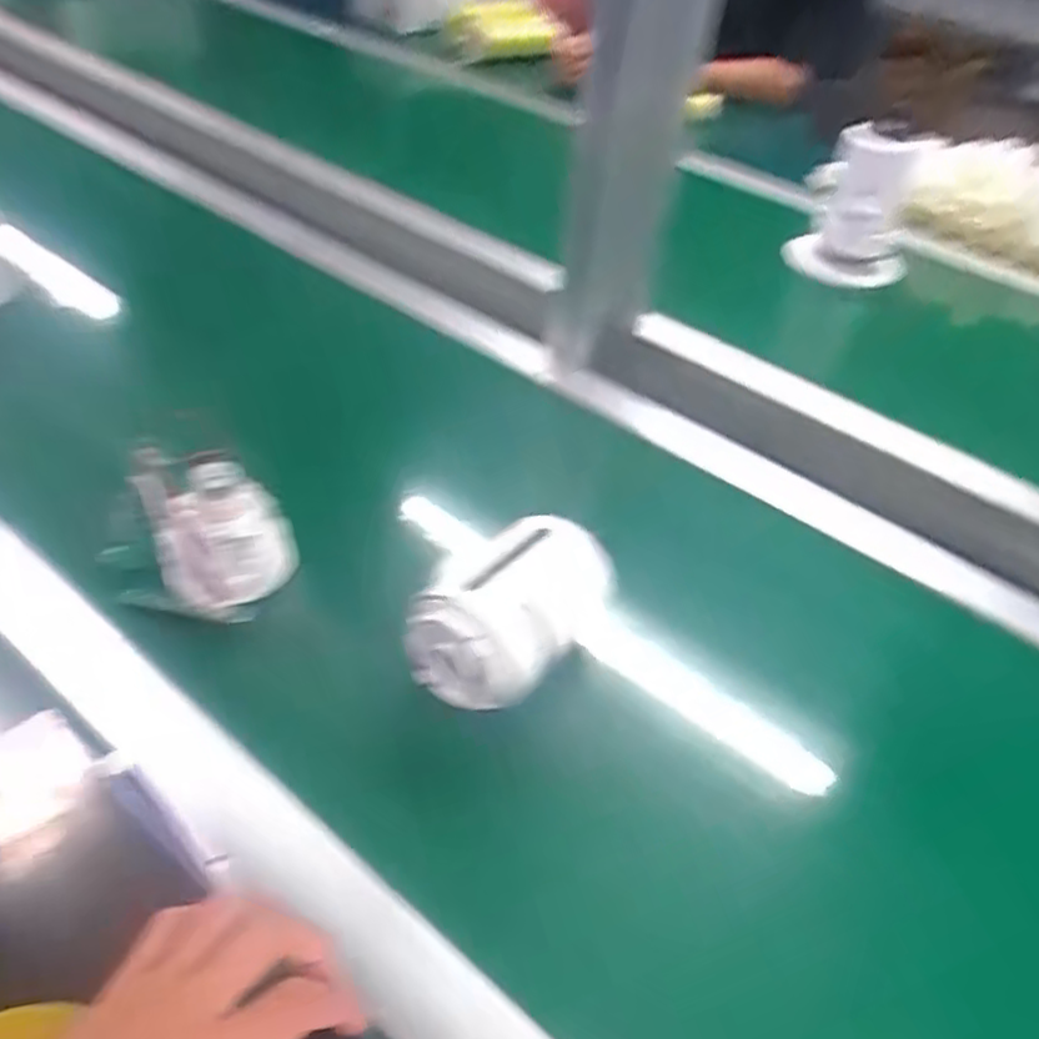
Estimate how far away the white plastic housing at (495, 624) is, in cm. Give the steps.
Endpoints: (584, 528), (428, 691)
Real size ≈ 13.3 cm
Apparent size = √((584 − 428)² + (691 − 528)²) = 226 px
Focal length ≈ 840 px
Depth = focal length × real size / apparent size = 840 × 13.3 / 226 = 49.4 cm
